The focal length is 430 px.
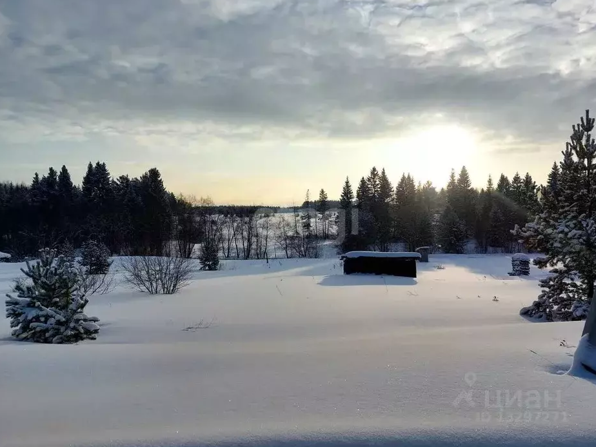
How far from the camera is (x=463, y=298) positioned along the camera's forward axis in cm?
1284

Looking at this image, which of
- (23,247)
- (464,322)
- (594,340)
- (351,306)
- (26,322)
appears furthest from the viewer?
(23,247)

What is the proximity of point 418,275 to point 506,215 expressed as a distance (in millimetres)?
39688

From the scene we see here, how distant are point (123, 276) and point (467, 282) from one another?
1532 cm

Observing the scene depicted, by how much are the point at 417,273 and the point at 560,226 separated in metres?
12.7

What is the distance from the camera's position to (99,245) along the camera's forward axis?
2470 centimetres

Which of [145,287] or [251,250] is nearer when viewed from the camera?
[145,287]

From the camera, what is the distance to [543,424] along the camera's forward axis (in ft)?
9.16

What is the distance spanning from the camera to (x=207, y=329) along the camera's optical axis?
26.6ft

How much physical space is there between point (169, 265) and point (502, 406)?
45.7 ft

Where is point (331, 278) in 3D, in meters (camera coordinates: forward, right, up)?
(18.33, 1.43, -2.38)

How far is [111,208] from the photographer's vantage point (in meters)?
50.2

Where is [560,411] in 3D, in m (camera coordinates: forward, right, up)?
(2.97, 1.85, -1.32)

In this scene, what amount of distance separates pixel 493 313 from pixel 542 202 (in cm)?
324

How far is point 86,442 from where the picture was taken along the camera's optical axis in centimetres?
274

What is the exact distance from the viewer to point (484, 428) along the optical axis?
9.00ft

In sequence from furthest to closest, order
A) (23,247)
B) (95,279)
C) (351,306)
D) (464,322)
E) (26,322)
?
(23,247)
(95,279)
(351,306)
(464,322)
(26,322)

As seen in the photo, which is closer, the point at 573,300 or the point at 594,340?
the point at 594,340

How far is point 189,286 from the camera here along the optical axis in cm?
1677

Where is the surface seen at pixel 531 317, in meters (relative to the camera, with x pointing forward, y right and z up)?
(10.06, 5.54, -2.24)

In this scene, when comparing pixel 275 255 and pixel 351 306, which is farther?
pixel 275 255

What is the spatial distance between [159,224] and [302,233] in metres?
24.0

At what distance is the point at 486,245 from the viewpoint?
55.4 m
